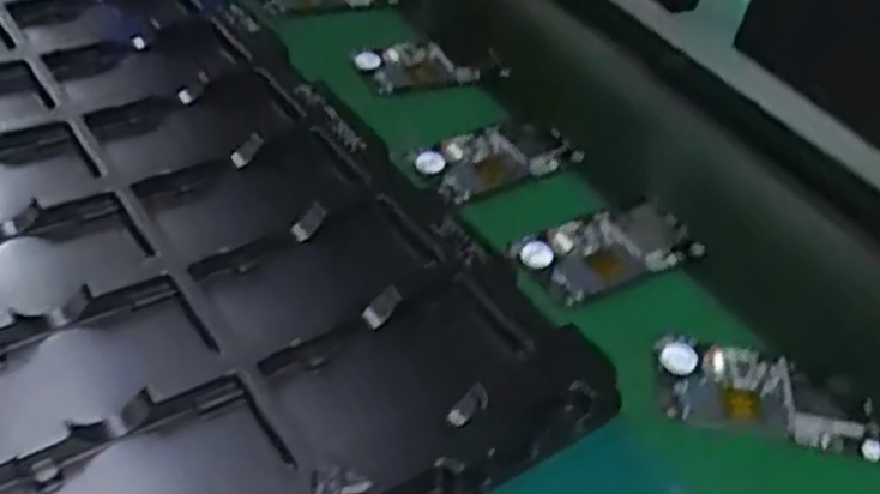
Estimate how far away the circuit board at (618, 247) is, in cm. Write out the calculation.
Edges: (509, 251), (704, 247)
True size ≈ 13.0 cm
Size in the image = √((704 - 509)² + (251 - 247)²) = 195 px
Focal length ≈ 930 px
Distance = focal length × true size / size in the image = 930 × 13.0 / 195 = 62.0 cm
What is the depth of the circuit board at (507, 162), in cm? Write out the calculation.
Edges: (426, 181), (561, 135)
True size ≈ 10.3 cm
Size in the image = √((561 - 426)² + (181 - 135)²) = 143 px
Distance = focal length × true size / size in the image = 930 × 10.3 / 143 = 67.0 cm
